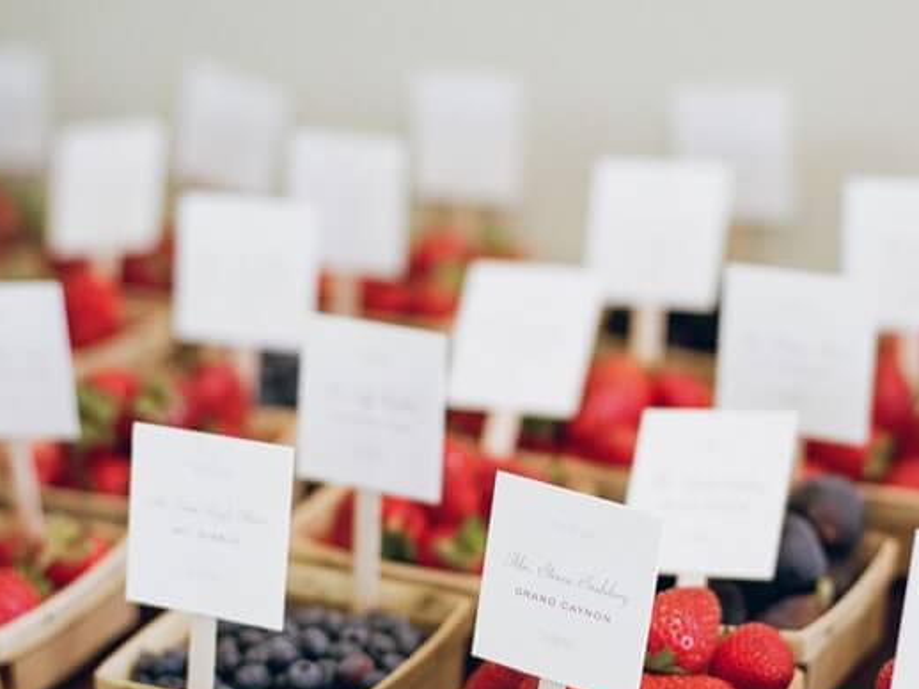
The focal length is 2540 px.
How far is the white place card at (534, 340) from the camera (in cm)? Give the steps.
Edges: (525, 262), (525, 417)
Physical size ≈ 7.3 cm
Size in pixels = 417 - 262 = 155 px
Distance = focal length · physical size / size in pixels = 2540 · 7.3 / 155 = 119.6 cm
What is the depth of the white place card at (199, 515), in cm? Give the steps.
Edges: (210, 433), (210, 619)
Physical size ≈ 6.8 cm
Size in pixels = 619 - 433 = 186 px
Distance = focal length · physical size / size in pixels = 2540 · 6.8 / 186 = 92.9 cm
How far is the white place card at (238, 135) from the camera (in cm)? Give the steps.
Edges: (231, 66), (231, 191)
Physical size ≈ 7.8 cm
Size in pixels = 191 - 66 = 125 px
Distance = focal length · physical size / size in pixels = 2540 · 7.8 / 125 = 158.5 cm
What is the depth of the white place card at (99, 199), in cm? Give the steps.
Edges: (106, 121), (106, 261)
Physical size ≈ 8.2 cm
Size in pixels = 261 - 121 = 140 px
Distance = focal length · physical size / size in pixels = 2540 · 8.2 / 140 = 148.8 cm
